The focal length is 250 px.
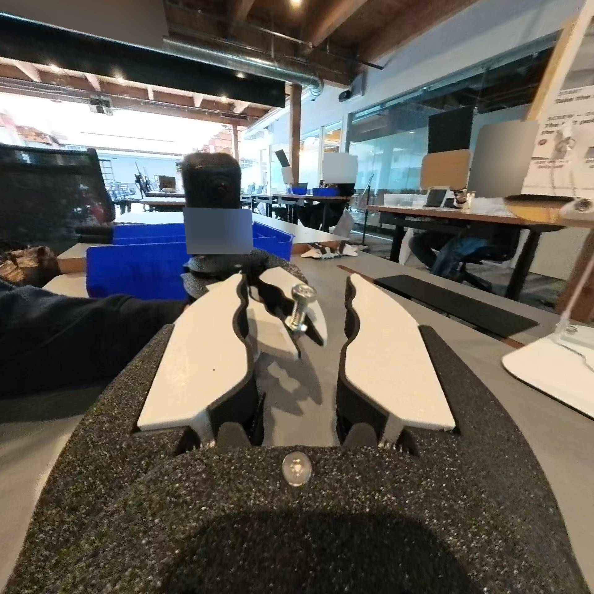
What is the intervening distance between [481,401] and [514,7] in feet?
15.892

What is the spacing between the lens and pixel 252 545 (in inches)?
1.55

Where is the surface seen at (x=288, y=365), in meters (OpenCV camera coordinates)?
(-0.009, 0.073, 0.265)

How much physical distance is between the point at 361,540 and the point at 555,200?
372 mm

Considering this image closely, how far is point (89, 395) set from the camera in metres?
0.219

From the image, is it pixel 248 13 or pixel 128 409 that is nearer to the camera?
pixel 128 409

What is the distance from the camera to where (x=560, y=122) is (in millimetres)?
261

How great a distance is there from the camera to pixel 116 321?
219 mm

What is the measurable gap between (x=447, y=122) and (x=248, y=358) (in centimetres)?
211.9

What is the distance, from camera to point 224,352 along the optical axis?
79mm

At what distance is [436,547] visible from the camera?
39 mm

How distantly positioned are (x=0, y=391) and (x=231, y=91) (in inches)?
225.98

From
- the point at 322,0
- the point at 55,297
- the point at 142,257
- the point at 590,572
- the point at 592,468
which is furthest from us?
the point at 322,0

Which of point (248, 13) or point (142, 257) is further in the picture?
point (248, 13)

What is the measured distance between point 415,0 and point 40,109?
6839 millimetres

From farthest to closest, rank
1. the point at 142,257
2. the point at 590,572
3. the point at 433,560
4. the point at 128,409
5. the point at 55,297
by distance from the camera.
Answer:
the point at 142,257, the point at 55,297, the point at 590,572, the point at 128,409, the point at 433,560

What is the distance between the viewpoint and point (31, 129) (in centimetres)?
492.9

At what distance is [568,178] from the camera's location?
0.253 m

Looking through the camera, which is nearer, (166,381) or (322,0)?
(166,381)

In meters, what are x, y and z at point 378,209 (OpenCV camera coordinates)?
(0.685, -0.729, 2.088)

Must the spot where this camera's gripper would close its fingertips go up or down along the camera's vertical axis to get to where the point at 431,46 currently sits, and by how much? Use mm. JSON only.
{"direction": "up", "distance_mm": 3624}

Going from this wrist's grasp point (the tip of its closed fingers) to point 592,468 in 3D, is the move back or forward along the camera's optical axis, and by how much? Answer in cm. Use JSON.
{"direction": "forward", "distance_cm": 3.0}

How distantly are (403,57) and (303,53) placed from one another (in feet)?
5.446

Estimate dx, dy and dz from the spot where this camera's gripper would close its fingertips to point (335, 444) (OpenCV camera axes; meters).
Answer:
(0.028, 0.119, 0.042)

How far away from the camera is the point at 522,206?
28.1cm

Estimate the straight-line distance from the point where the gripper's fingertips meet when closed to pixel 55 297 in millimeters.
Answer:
241

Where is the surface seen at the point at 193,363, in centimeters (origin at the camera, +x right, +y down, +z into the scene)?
(-3.1, 2.0, 7.5)
